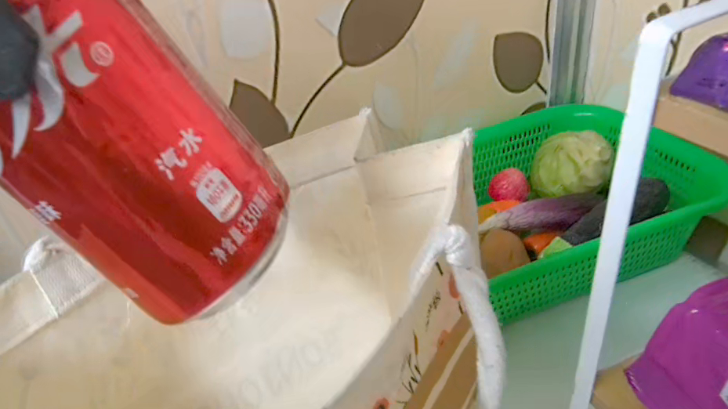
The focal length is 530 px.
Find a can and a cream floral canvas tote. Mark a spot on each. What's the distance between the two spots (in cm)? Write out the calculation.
Can: pixel (102, 116), depth ≈ 13.6 cm
Cream floral canvas tote: pixel (182, 376), depth ≈ 41.0 cm
Difference across the image ≈ 13.3 cm
Depth difference = 41.0 − 13.6 = 27.4 cm
Straight-line distance = √(difference across the image² + depth difference²) = √(13.3² + 27.4²) = 30.5 cm
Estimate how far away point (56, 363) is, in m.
0.32
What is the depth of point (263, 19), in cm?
56.5
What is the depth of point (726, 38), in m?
0.19
